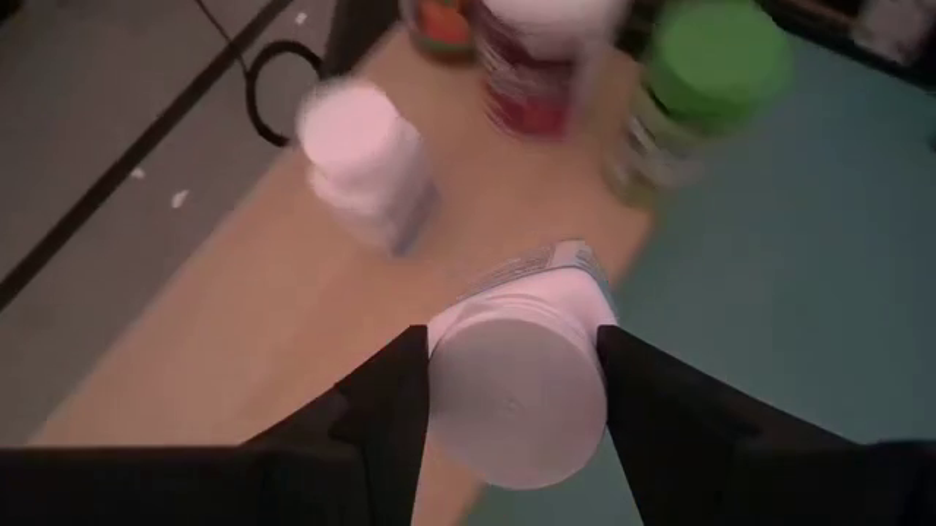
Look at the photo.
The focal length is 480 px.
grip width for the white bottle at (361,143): 48 mm.
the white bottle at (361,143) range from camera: 179 mm.
